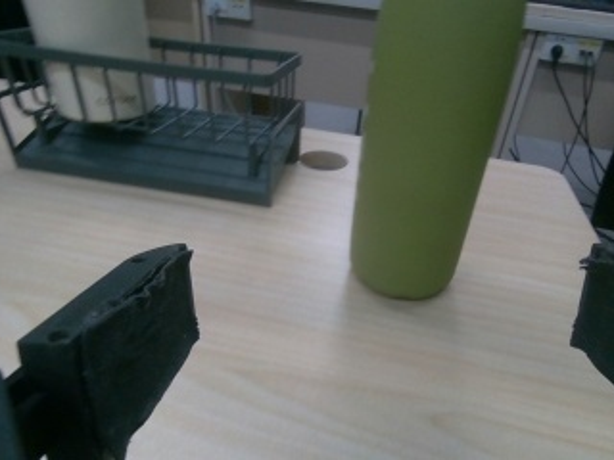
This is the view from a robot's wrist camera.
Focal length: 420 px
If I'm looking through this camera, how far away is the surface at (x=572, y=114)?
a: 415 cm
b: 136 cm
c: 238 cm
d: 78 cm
b
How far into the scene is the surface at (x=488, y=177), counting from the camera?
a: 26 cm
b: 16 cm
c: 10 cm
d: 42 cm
d
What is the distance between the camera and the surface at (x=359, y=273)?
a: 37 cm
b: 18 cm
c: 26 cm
c
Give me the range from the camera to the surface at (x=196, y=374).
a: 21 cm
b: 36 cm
a
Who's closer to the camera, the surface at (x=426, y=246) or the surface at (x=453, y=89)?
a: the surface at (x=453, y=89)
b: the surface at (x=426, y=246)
a
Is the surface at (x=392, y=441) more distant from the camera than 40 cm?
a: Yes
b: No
b
